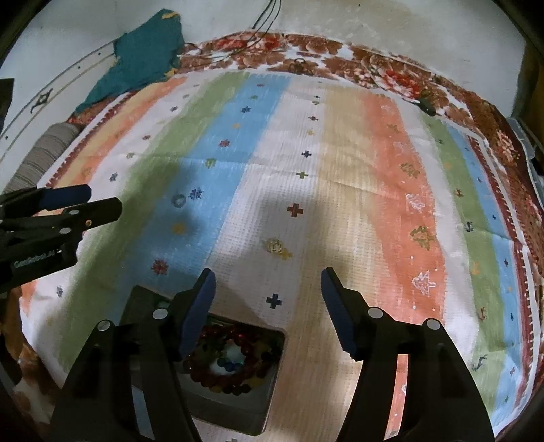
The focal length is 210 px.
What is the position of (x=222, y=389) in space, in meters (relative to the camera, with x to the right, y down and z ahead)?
(-0.048, 0.165, 0.153)

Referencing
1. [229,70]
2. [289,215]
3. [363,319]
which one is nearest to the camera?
[363,319]

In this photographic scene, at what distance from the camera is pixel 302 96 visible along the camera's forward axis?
0.421 m

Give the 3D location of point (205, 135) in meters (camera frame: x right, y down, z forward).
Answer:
(-0.121, -0.159, 0.350)

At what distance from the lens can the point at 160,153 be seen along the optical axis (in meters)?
0.330

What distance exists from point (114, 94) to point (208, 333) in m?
0.880

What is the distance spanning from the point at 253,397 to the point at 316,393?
0.202 ft

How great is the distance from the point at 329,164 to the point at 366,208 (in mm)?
90

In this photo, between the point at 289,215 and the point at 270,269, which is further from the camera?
the point at 289,215

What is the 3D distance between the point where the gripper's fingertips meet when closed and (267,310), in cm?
9.2

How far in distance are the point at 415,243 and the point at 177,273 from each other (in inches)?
12.14

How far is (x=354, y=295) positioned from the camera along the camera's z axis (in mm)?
89

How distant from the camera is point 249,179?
289mm

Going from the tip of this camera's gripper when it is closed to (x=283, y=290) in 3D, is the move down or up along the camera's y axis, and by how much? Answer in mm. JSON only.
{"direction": "down", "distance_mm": 35}

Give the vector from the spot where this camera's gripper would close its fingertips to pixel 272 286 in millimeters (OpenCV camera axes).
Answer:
(-1, 31, 86)

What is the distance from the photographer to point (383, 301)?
0.661 feet

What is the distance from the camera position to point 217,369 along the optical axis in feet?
0.541

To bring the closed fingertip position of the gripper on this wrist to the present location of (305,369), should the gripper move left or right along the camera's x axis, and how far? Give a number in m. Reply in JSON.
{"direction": "right", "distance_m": 0.033}

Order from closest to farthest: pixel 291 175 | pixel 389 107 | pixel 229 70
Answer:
pixel 291 175 < pixel 389 107 < pixel 229 70

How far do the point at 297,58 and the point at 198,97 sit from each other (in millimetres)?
383

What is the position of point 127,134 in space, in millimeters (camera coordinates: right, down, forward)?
(-337, -204, 372)

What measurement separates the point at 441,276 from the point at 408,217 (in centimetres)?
10.0

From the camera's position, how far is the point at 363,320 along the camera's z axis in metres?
0.072

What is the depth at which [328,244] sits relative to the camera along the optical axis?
0.238 meters

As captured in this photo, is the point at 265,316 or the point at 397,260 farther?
the point at 397,260

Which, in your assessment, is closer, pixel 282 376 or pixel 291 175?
pixel 282 376

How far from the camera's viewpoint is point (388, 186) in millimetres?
284
